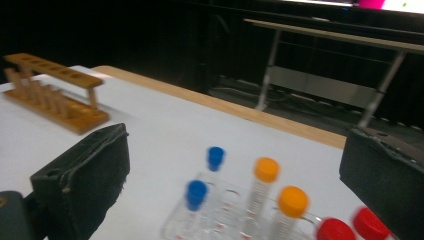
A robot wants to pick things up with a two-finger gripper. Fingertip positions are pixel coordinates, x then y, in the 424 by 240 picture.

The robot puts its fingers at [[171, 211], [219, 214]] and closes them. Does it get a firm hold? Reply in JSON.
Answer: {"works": true}

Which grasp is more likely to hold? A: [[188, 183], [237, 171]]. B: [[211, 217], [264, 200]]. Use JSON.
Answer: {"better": "A", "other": "misses"}

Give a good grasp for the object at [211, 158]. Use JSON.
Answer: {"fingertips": [[194, 172], [231, 178]]}

